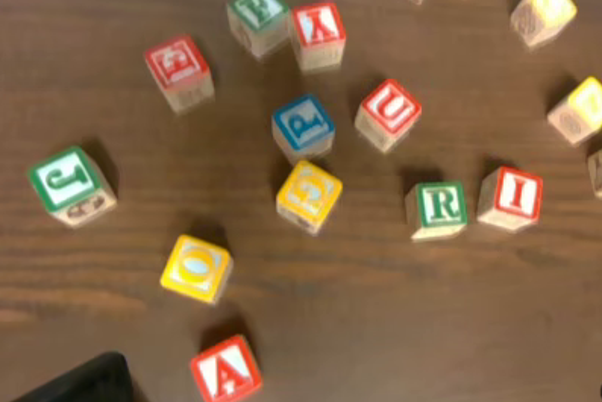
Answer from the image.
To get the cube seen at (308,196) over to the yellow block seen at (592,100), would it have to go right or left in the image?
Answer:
Right
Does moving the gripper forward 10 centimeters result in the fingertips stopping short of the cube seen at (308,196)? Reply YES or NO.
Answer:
YES
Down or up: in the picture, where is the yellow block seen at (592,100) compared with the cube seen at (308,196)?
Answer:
Up
